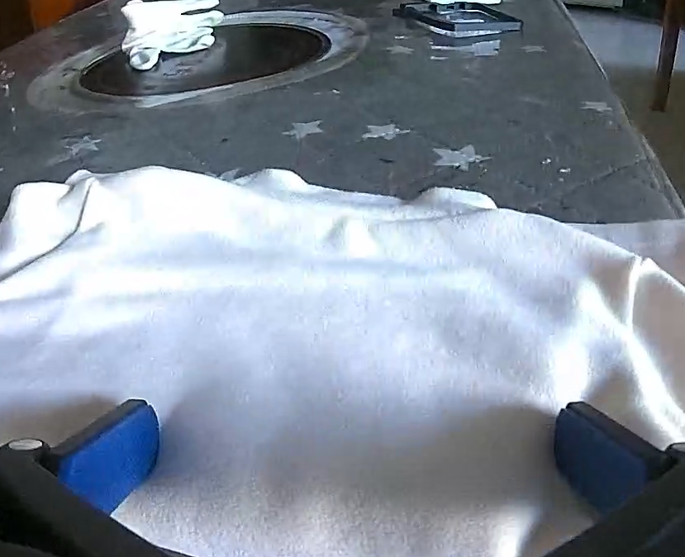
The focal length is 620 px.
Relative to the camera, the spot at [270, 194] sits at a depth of 0.241 metres.
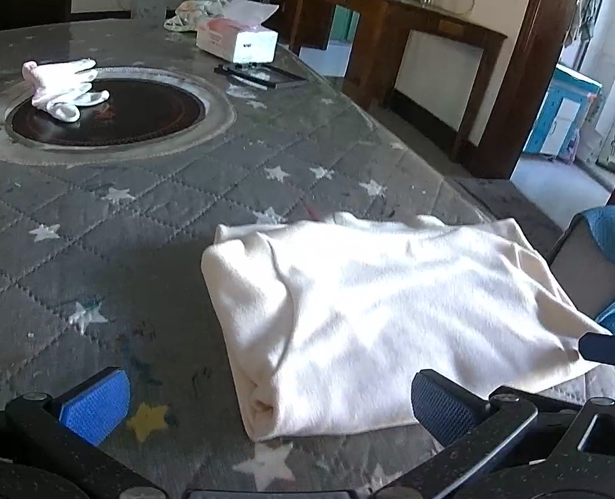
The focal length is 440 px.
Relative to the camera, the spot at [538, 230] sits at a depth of 1.938 metres.
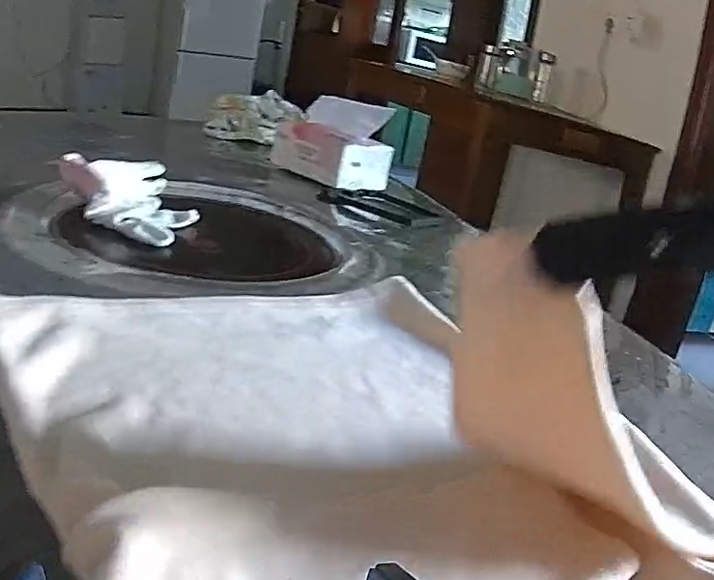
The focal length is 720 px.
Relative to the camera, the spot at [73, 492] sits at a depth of 0.231 metres.
